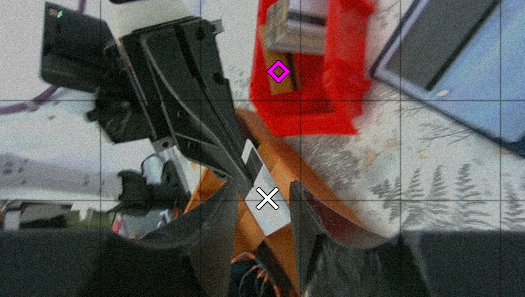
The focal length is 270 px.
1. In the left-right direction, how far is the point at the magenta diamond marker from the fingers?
17 mm to the right or so.
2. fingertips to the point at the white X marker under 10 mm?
no
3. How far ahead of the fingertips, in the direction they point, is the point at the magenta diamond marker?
The point at the magenta diamond marker is 216 mm ahead.
